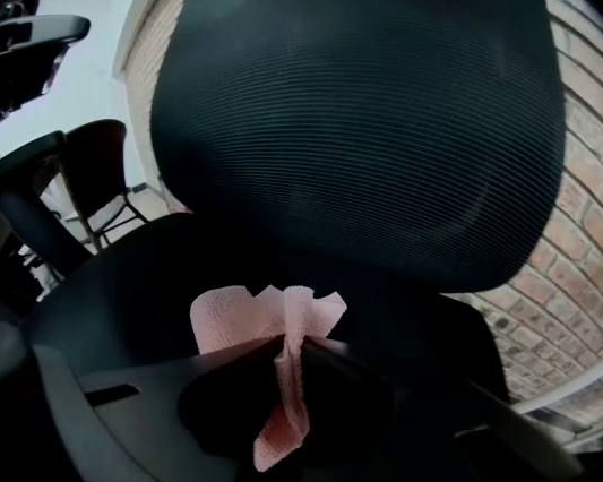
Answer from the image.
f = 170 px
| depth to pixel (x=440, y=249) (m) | 0.14 |
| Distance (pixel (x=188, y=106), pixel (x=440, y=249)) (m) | 0.31 |
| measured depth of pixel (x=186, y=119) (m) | 0.15 |
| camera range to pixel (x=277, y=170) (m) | 0.16 |
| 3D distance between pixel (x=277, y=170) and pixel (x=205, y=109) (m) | 0.11 |
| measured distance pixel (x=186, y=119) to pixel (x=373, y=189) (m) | 0.22 |
